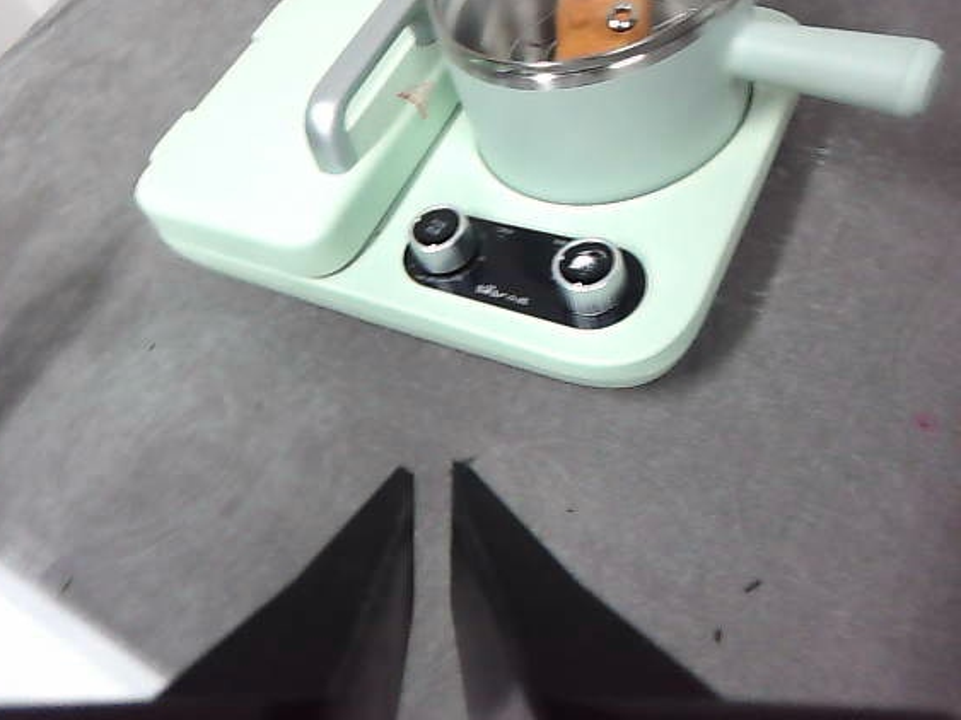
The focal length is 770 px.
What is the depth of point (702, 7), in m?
0.33
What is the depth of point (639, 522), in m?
0.36
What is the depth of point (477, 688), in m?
0.10
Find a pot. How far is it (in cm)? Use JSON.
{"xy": [622, 106], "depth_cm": 34.9}
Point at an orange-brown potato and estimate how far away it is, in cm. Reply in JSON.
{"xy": [603, 19], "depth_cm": 35.4}
